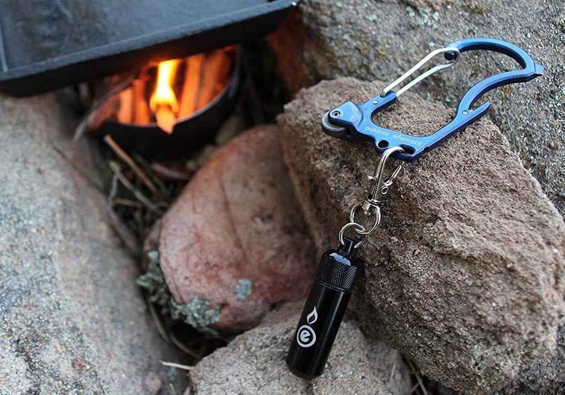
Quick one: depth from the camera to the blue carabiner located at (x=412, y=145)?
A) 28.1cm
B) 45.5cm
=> A)
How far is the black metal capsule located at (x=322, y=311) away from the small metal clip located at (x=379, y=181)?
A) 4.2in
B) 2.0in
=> B)
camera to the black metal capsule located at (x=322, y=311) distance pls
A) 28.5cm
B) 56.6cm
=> A)
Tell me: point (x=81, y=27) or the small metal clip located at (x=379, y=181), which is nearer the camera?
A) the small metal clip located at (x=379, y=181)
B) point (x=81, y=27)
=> A)
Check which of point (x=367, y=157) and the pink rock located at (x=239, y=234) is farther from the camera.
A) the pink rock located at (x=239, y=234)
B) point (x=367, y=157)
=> A)
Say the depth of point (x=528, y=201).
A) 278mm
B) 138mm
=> A)
